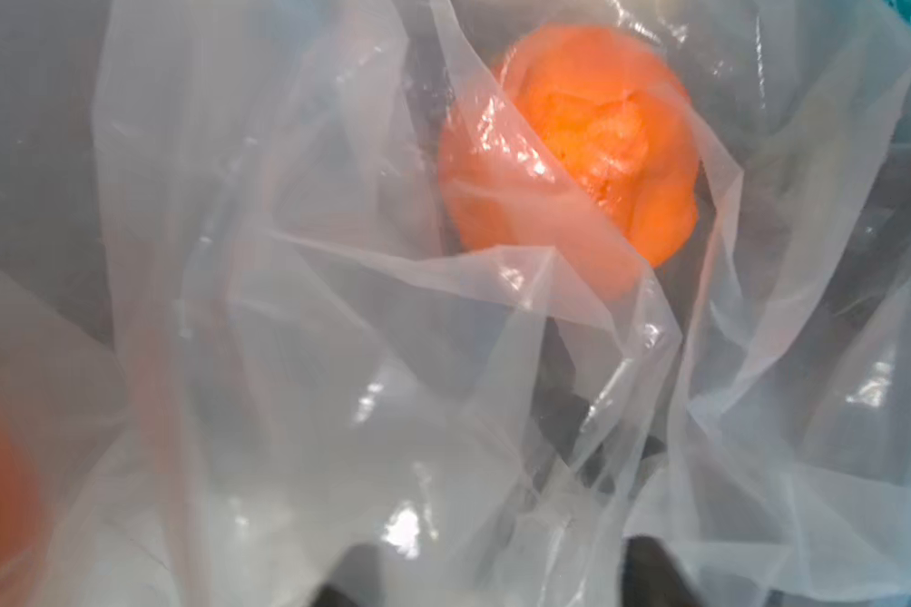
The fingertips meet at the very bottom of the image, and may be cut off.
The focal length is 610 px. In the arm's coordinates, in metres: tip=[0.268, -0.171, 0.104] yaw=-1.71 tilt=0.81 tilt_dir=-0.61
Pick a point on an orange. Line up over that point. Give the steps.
Orange: pixel (570, 161)
Spot straight below the gripper: (365, 500)
Offset right in the image ~ 0.039 m
Offset up in the image ~ 0.084 m
Image right, in the arm's axes = (cos(yaw), sin(yaw)) = (cos(-1.71), sin(-1.71)) = (-0.139, -0.990)
Image up, in the arm's axes = (-sin(yaw), cos(yaw)) = (0.990, -0.139)
Move = offset right * image right + offset up * image up = 0.039 * (-0.139, -0.990) + 0.084 * (0.990, -0.139) = (0.078, -0.050) m
Goal = tip + move = (0.268, -0.171) + (0.078, -0.050) = (0.346, -0.221) m
Distance to move = sqrt(0.078**2 + (-0.050)**2) = 0.093 m
Lined up before the move (within 0.02 m)? 0.093 >= 0.02, so no
